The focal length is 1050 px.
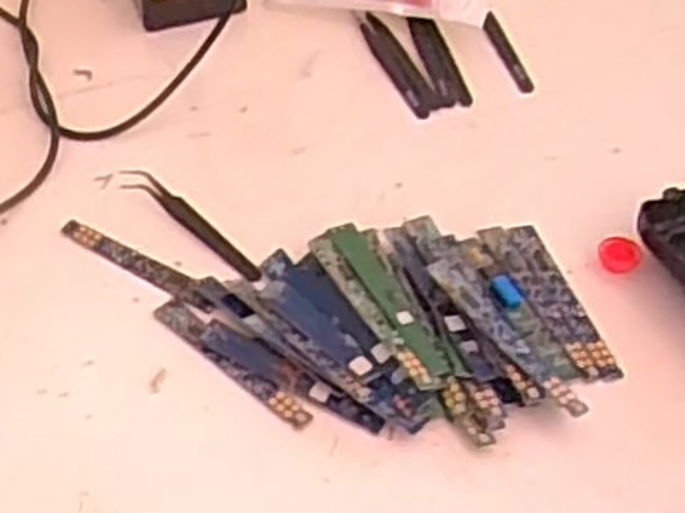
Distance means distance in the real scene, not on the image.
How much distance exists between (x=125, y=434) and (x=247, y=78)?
25.3 cm

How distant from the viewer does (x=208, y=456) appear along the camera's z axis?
1.580 ft

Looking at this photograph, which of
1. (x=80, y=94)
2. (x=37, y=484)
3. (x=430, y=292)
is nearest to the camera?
(x=37, y=484)

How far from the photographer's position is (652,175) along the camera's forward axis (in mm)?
598

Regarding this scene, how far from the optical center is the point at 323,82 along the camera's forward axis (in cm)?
64.8

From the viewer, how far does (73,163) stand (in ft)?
1.952

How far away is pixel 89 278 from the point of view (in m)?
0.545

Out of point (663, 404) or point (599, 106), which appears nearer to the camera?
point (663, 404)

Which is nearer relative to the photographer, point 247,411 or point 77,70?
point 247,411

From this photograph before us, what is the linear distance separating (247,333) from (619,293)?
7.40 inches

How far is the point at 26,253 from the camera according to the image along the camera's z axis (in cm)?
55.4

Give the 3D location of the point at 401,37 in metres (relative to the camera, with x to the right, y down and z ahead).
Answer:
(0.037, -0.139, 0.669)

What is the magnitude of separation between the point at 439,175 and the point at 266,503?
0.222m

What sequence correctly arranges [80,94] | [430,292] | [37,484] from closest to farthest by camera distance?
[37,484] → [430,292] → [80,94]

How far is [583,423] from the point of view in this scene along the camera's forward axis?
496 millimetres

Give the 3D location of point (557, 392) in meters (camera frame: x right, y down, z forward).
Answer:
(0.097, 0.062, 0.493)

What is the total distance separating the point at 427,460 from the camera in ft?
1.590

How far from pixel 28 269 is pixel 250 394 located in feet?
0.473

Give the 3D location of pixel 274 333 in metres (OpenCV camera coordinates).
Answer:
(-0.033, 0.038, 0.512)

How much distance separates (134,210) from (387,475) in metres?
0.206

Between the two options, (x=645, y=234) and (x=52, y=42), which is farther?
(x=52, y=42)

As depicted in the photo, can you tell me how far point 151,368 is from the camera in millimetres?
511

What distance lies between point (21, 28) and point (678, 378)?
44.3 centimetres
